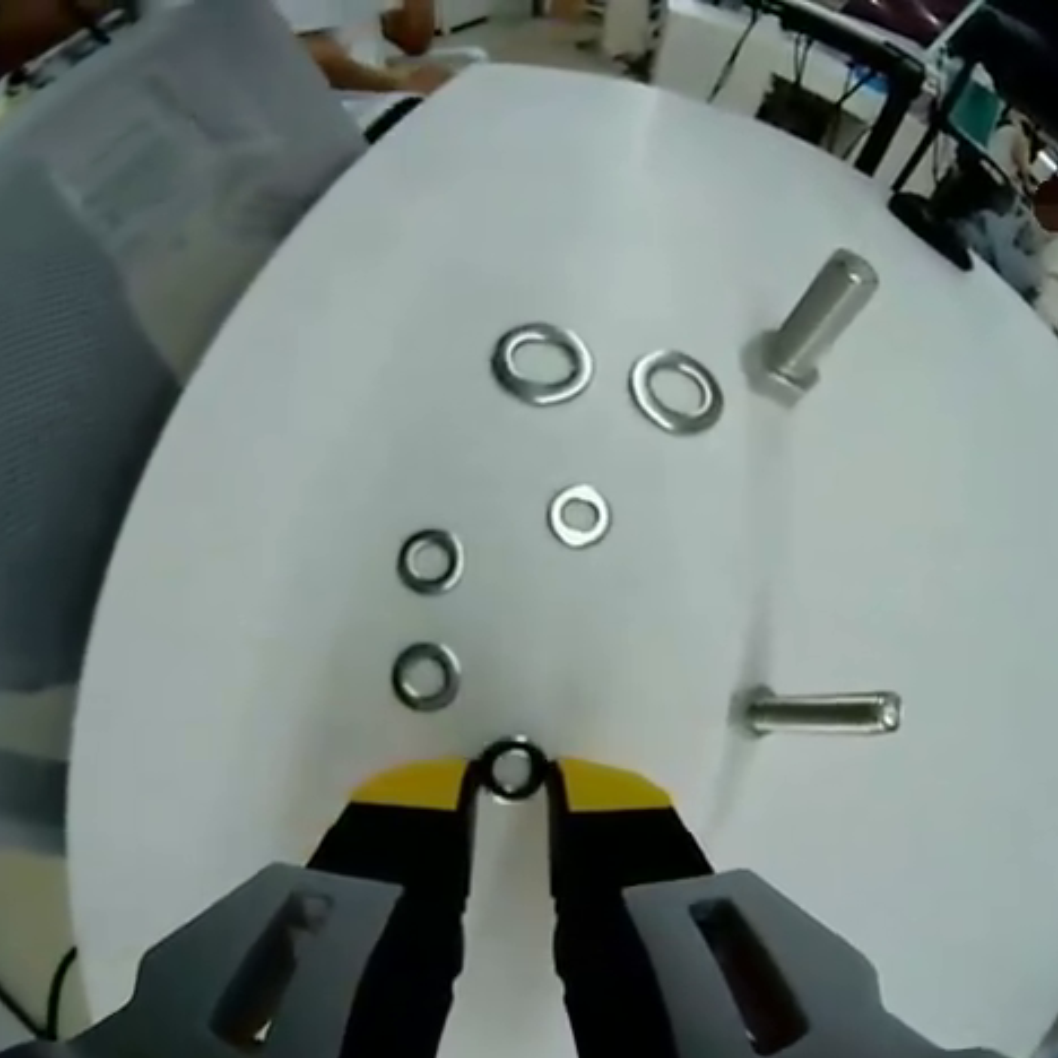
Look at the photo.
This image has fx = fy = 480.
- Measure the width of the small steel washer at <421, 654> from the image. Report lengths in centimetres. Round it.
- 2 cm.
- Give me the range from the camera to the small steel washer at <421, 654>. Report lengths in centimetres. Round it.
- 13 cm.
